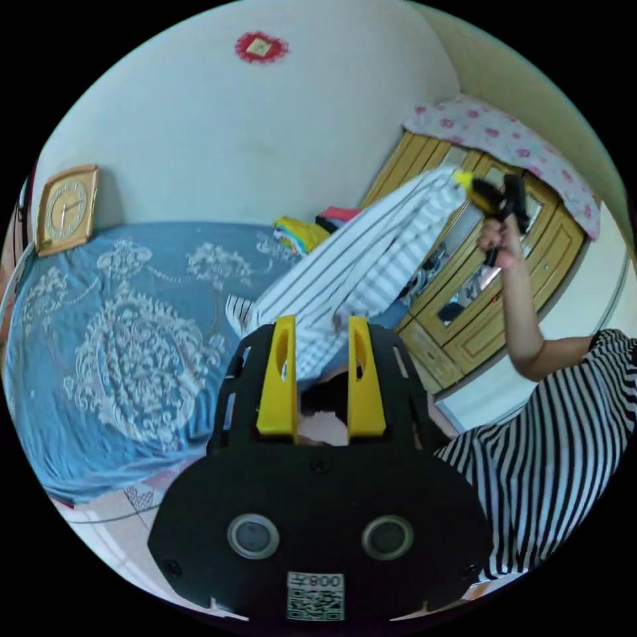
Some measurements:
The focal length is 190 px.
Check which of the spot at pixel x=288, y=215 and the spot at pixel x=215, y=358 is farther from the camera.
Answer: the spot at pixel x=288, y=215
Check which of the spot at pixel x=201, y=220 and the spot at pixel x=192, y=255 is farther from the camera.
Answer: the spot at pixel x=201, y=220
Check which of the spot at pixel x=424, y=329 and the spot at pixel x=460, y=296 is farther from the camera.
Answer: the spot at pixel x=424, y=329
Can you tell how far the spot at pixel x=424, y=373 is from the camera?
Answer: 5.7 ft
